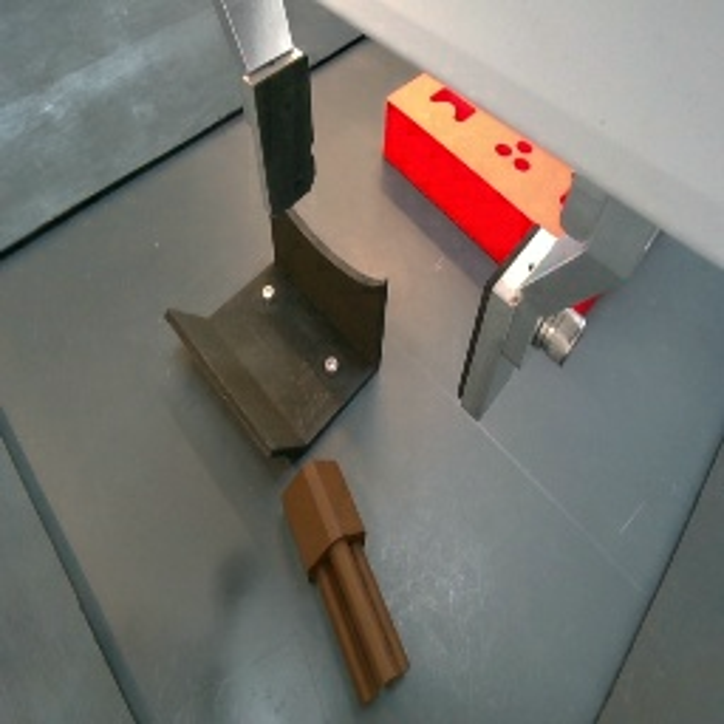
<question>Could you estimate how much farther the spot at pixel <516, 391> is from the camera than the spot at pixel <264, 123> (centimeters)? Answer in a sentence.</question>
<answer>Subtracting the depth of the spot at pixel <264, 123> from that of the spot at pixel <516, 391> gives 18.7 cm.</answer>
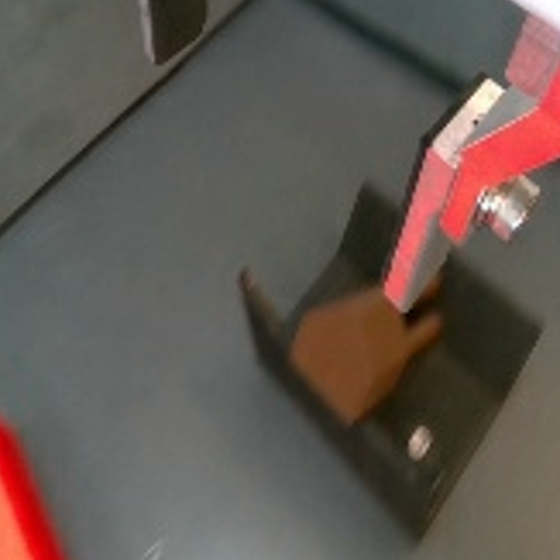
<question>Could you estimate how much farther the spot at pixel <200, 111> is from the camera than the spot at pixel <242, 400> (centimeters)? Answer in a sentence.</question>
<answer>Subtracting the depth of the spot at pixel <242, 400> from that of the spot at pixel <200, 111> gives 10.8 cm.</answer>
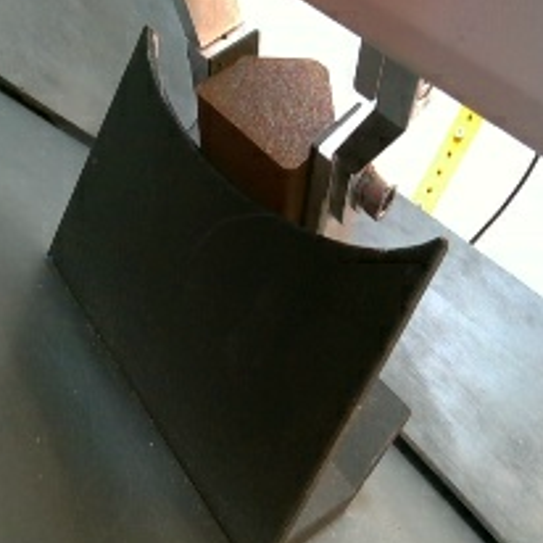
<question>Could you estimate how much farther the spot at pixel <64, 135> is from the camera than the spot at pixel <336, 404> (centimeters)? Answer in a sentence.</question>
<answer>Subtracting the depth of the spot at pixel <336, 404> from that of the spot at pixel <64, 135> gives 24.2 cm.</answer>
